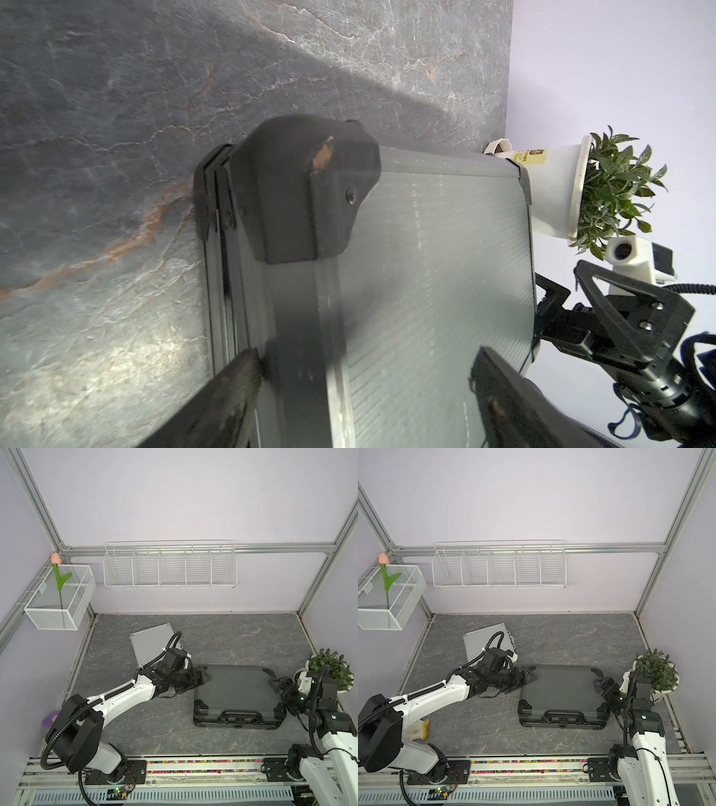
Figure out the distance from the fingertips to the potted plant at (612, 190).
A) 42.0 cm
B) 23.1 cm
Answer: A) 42.0 cm
